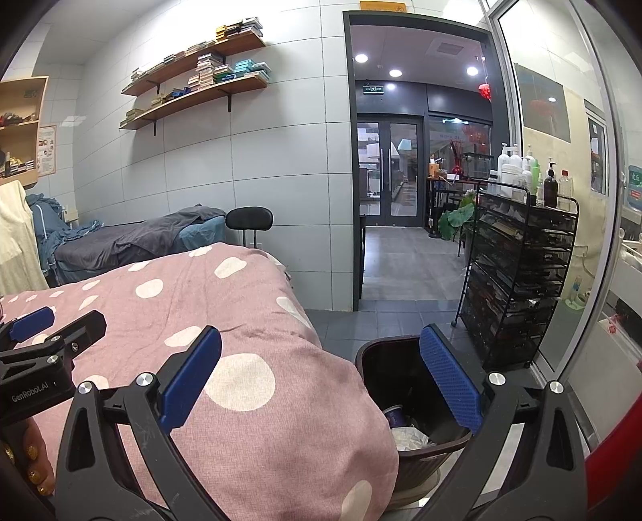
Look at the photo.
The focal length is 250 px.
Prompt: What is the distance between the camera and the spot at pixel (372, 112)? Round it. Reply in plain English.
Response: It's 3.8 meters away.

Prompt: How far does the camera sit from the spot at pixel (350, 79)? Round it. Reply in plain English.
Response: About 1.1 meters.

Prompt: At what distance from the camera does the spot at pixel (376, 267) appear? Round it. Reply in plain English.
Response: Maybe 2.7 meters.

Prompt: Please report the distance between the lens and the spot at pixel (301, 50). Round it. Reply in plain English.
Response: 1.1 meters, roughly.

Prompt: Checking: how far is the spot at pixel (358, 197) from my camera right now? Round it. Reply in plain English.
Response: About 1.4 meters.

